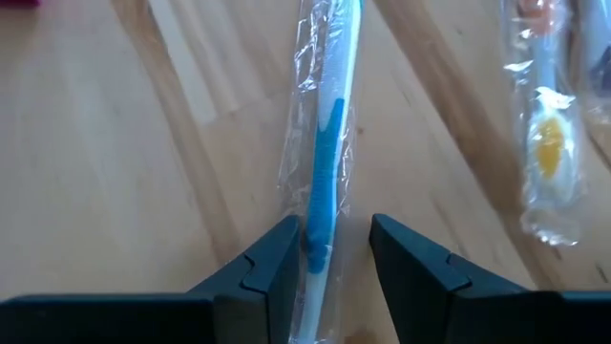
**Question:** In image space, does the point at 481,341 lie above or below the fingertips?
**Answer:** The point at 481,341 appears below the fingertips in the shot.

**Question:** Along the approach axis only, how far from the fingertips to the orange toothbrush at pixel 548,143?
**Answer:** Ignoring sideways offset, the orange toothbrush at pixel 548,143 is ahead of the fingertips along the gripper's axis by 0.013 metres.

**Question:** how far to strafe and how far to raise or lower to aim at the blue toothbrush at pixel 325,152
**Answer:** For a straight-on approach to the blue toothbrush at pixel 325,152, shift the end effector 0.006 metres to the left and 0.024 metres up.

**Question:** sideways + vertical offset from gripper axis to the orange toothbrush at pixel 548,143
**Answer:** To line the gripper up with the orange toothbrush at pixel 548,143 in its own frame, it should move 0.076 metres to the right and 0.026 metres up.

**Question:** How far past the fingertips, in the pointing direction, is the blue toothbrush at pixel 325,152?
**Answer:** Ignoring sideways offset, the blue toothbrush at pixel 325,152 is ahead of the fingertips along the gripper's axis by 0.008 metres.

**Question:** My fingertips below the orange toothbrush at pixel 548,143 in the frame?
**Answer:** Yes.

